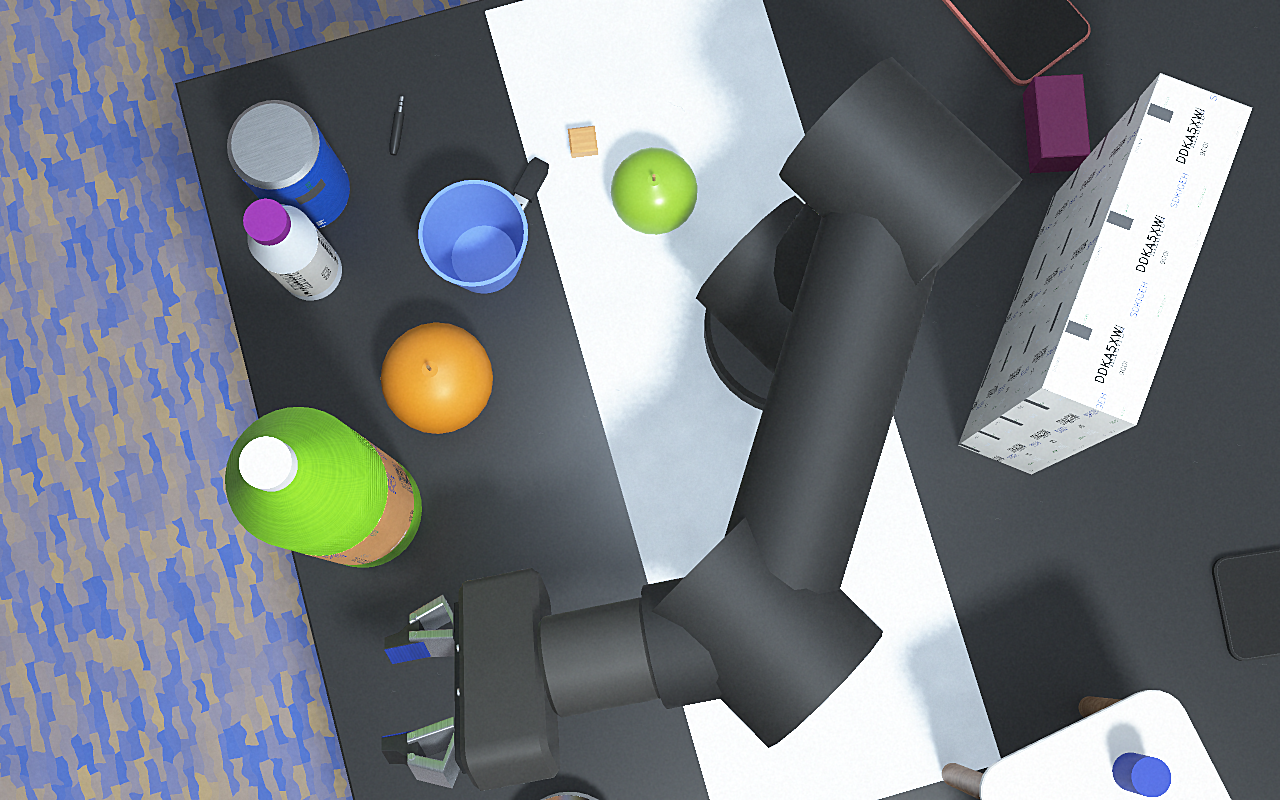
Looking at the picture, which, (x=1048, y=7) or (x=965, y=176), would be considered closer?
(x=965, y=176)

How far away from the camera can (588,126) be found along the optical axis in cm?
125.3

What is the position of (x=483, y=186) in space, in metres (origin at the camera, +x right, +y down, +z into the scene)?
(-0.115, -0.157, 1.185)

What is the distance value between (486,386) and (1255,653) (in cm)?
60.2

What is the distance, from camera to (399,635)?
1061mm

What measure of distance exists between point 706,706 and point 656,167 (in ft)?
1.32

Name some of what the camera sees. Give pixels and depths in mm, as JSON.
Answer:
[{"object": "can", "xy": [288, 160], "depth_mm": 1140}, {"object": "box", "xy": [1056, 123], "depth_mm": 1221}]

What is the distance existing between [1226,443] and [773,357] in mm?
375

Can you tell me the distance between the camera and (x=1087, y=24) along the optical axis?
49.90 inches

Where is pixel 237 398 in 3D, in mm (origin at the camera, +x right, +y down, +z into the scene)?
(-471, -2, 1884)

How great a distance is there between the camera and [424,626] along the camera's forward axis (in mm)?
1074

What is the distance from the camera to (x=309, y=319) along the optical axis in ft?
4.09

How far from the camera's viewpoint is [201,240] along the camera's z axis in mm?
1914

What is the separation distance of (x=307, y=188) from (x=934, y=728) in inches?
23.89

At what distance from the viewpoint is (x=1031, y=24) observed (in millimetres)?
1268

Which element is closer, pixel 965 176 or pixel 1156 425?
pixel 965 176

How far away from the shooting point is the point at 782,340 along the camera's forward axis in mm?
1102
